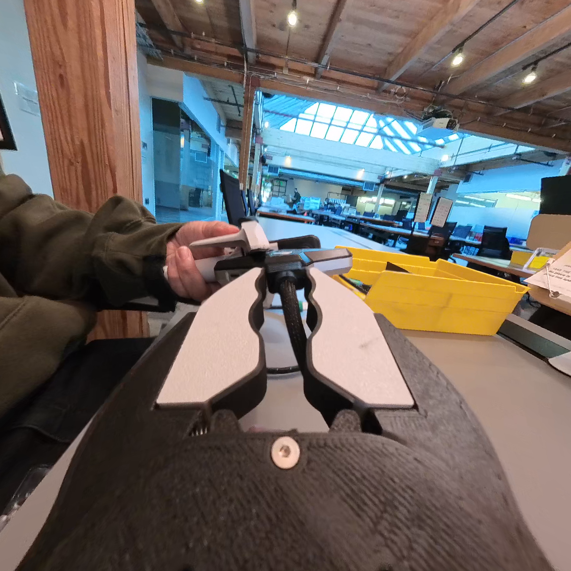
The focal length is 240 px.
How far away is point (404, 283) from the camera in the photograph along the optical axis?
372 mm

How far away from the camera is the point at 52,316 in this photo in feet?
0.71

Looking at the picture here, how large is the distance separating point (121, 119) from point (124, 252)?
0.68 meters

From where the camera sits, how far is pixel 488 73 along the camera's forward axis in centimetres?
367.6

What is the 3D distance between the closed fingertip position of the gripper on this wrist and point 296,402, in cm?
14.4

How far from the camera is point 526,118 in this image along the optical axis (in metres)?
4.92

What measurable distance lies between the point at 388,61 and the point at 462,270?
5513 mm

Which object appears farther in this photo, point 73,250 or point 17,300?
point 73,250

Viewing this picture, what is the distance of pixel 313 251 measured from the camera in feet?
0.55

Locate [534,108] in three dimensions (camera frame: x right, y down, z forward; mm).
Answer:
(4886, -3468, 4699)

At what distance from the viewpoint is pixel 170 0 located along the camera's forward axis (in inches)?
141.78

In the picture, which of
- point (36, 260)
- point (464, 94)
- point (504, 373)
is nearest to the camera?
point (36, 260)

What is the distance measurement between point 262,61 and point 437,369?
19.929 feet

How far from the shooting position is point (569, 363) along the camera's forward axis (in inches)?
15.07

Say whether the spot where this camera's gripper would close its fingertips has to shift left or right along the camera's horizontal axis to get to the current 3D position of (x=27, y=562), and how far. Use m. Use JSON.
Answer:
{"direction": "left", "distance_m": 0.043}

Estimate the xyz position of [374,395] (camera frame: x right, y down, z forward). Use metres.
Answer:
(0.024, 0.030, 0.065)

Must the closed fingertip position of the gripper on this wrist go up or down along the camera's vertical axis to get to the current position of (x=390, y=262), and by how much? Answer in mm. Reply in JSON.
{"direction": "up", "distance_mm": 46}

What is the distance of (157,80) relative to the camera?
14.758 ft

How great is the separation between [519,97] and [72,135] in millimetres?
6830

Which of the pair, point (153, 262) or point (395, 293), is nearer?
point (153, 262)

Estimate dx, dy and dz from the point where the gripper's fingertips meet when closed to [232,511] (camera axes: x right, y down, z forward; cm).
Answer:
(-0.9, 4.8, -10.2)

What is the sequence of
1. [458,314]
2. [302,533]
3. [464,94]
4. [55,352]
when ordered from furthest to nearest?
[464,94], [458,314], [55,352], [302,533]

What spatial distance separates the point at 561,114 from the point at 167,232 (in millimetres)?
7829

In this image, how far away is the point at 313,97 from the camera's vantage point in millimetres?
4678

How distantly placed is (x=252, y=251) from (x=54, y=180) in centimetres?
86.9

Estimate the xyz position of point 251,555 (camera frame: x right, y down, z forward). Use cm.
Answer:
(-0.5, 4.3, 3.8)

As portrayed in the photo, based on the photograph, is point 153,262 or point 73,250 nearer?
point 153,262
